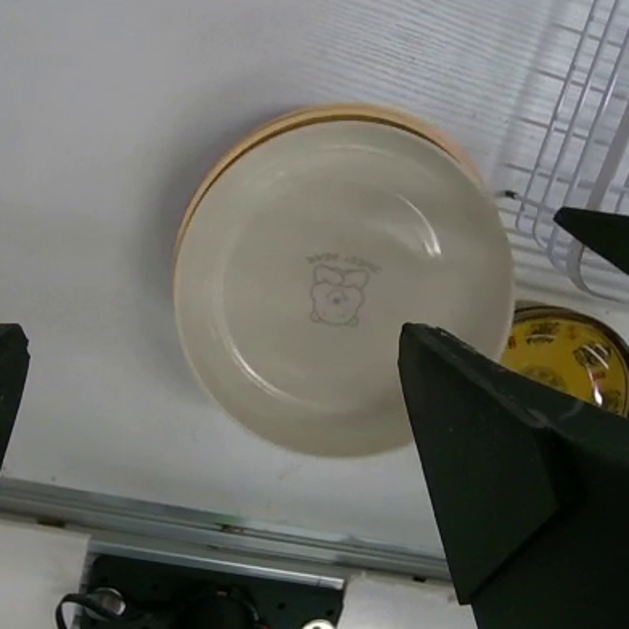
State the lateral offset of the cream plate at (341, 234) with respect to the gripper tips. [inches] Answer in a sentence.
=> The horizontal offset in the image from the tool tip to the cream plate at (341, 234) is 3.0 in to the right.
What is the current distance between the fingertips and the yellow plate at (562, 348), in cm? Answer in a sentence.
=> The gap between the jaw tips and the yellow plate at (562, 348) is about 37.5 cm.
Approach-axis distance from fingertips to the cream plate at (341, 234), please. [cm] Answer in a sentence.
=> Along where the gripper points, the separation between its tips and the cream plate at (341, 234) is 18.4 cm.
